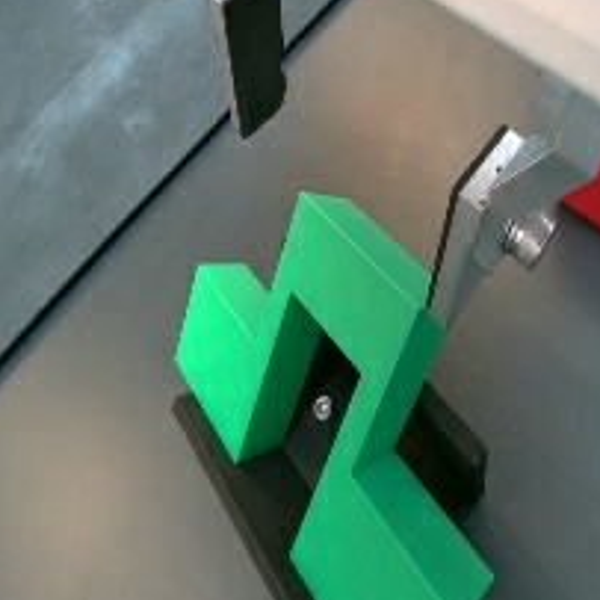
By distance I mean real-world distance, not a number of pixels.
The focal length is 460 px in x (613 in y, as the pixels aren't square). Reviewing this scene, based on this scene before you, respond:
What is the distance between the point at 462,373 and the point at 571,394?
1.94 inches

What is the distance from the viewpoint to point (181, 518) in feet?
0.808

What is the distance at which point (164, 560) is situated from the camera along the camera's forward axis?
0.790 feet

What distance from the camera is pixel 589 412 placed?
203 mm

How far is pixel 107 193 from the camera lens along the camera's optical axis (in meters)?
0.338

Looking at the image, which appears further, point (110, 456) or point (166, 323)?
point (166, 323)

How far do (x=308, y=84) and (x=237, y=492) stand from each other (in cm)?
23.7

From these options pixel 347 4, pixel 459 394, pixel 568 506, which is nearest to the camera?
pixel 568 506

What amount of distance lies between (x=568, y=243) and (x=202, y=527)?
221 millimetres

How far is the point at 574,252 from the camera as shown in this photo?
23.3 cm

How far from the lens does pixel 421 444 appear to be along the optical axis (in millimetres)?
216

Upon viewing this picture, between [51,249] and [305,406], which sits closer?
[305,406]

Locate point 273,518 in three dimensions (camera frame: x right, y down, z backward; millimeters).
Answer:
(-11, 71, -202)

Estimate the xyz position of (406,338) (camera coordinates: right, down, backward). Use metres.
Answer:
(0.035, 0.009, -0.149)

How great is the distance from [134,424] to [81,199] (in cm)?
13.6

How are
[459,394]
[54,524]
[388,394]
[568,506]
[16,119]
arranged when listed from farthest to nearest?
[16,119] > [54,524] > [459,394] > [568,506] > [388,394]

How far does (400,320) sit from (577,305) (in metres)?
0.128

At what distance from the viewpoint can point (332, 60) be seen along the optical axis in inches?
13.74

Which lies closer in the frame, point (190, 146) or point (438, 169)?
point (438, 169)

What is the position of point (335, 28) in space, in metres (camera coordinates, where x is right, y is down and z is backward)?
(0.028, -0.163, -0.363)

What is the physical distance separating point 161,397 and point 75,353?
0.079 metres

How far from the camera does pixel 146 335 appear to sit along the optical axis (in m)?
0.302

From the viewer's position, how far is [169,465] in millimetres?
261
